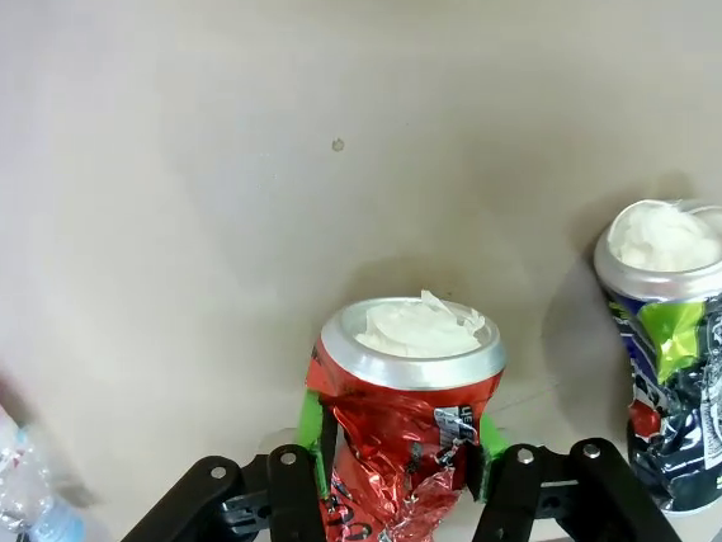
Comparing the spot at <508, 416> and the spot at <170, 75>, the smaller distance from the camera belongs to the spot at <170, 75>.
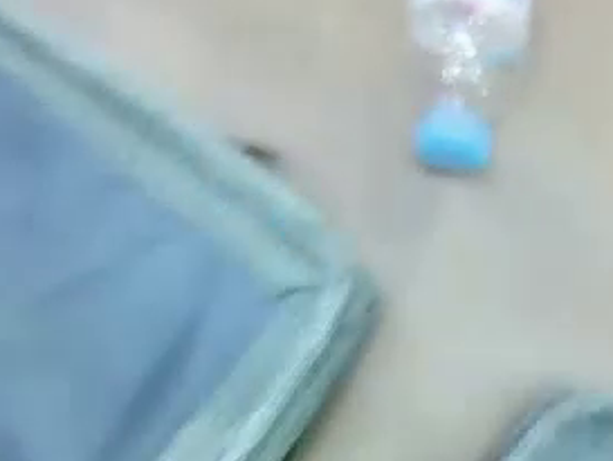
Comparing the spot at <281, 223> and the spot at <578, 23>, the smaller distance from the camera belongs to the spot at <281, 223>.
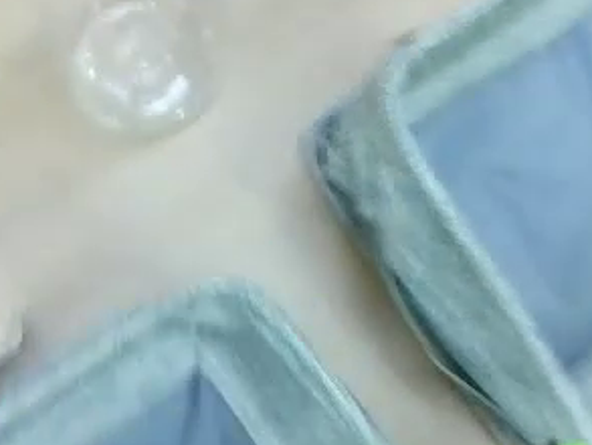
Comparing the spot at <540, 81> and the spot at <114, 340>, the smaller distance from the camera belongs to the spot at <114, 340>.
